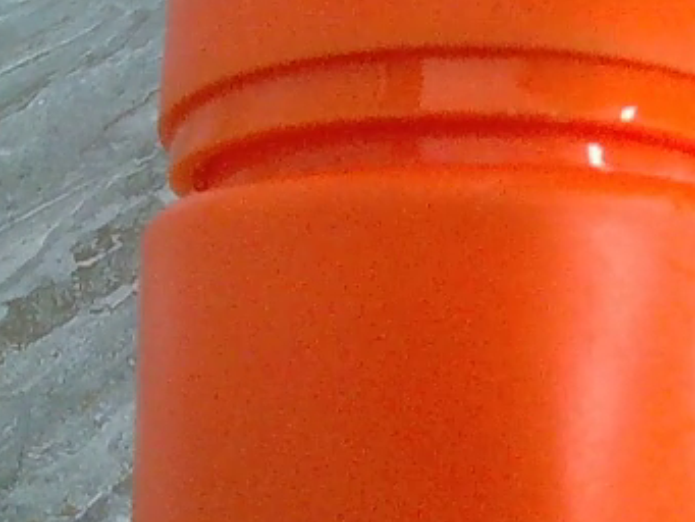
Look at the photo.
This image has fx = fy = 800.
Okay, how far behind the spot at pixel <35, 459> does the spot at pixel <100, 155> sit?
10.1 centimetres

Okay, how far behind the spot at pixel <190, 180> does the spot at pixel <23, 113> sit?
39.4 centimetres

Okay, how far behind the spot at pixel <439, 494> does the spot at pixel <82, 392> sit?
30.8 centimetres

